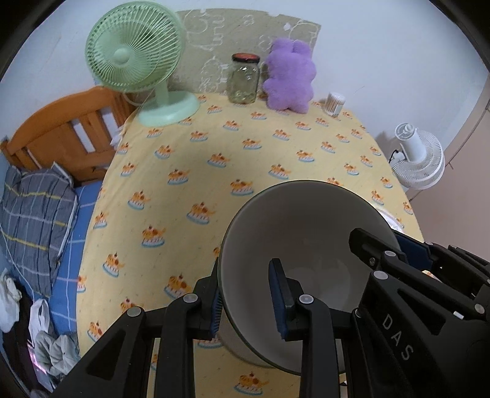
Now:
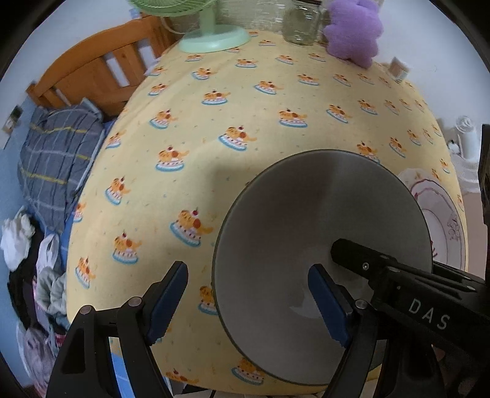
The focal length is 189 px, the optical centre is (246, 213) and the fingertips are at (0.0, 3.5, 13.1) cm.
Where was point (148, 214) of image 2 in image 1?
[144, 282]
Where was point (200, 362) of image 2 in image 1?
[209, 387]
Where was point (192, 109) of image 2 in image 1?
[161, 189]
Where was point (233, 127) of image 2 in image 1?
[196, 204]
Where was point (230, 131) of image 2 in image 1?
[194, 208]
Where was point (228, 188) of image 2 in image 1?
[202, 256]
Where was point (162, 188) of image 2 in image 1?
[150, 260]
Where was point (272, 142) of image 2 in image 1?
[228, 213]
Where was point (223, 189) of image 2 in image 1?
[198, 257]
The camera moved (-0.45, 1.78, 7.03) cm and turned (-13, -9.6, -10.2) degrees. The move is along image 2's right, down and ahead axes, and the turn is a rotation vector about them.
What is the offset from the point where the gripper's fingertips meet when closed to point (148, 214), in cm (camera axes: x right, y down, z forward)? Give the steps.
Match in image 1: (144, 282)
Lens distortion: too large to triangulate
Depth by eye: about 18.8 cm
Right of the camera: about -10.8 cm
Down from the camera: about 0.1 cm
From the fingertips = (right, down, depth) - fingertips = (-10.8, 0.1, 18.8) - (0.0, 3.5, 13.1) = (-10.8, -3.4, 5.7) cm
Between the fingers? no
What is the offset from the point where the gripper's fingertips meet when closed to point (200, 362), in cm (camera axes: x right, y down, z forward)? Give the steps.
Match in image 1: (209, 387)
Lens distortion: too large to triangulate
Depth by eye: about 14.6 cm
Right of the camera: about -4.9 cm
Down from the camera: about 15.5 cm
From the fingertips = (right, down, depth) - fingertips = (-4.9, 15.5, 14.6) - (0.0, 3.5, 13.1) = (-4.9, 12.0, 1.5) cm
Between the fingers? no
